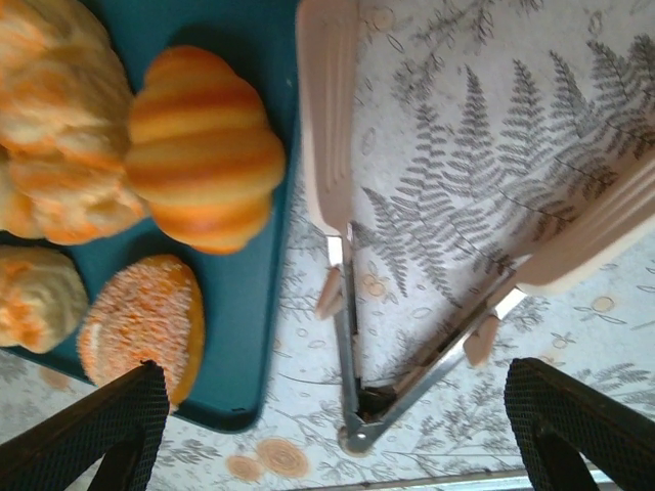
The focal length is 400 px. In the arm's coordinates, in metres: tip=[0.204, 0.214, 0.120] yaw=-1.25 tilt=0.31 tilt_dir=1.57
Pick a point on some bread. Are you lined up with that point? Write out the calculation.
Bread: pixel (44, 302)
Spot straight below the gripper: (402, 233)
Error right in the image ~ -0.199 m
Error up in the image ~ -0.044 m
Image right, in the arm's axes = (cos(yaw), sin(yaw)) = (cos(-1.25), sin(-1.25)) = (0.315, -0.949)
Image up, in the arm's axes = (-sin(yaw), cos(yaw)) = (0.949, 0.315)
Move = error right * image right + error up * image up = -0.199 * (0.315, -0.949) + (-0.044) * (0.949, 0.315) = (-0.104, 0.175) m
Target = tip + move = (0.204, 0.214) + (-0.104, 0.175) = (0.100, 0.389) m
Length of the move = sqrt((-0.104)**2 + 0.175**2) = 0.204 m
Lined up (within 0.02 m)? 0.204 >= 0.02, so no
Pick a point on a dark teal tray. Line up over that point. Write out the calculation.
Dark teal tray: pixel (247, 31)
Spot straight below the gripper: (402, 233)
Error right in the image ~ -0.070 m
Error up in the image ~ 0.092 m
Image right, in the arm's axes = (cos(yaw), sin(yaw)) = (cos(-1.25), sin(-1.25)) = (0.315, -0.949)
Image up, in the arm's axes = (-sin(yaw), cos(yaw)) = (0.949, 0.315)
Move = error right * image right + error up * image up = -0.070 * (0.315, -0.949) + 0.092 * (0.949, 0.315) = (0.065, 0.095) m
Target = tip + move = (0.204, 0.214) + (0.065, 0.095) = (0.269, 0.309) m
Length of the move = sqrt(0.065**2 + 0.095**2) = 0.115 m
Lined up before the move (within 0.02 m)? 0.115 >= 0.02, so no
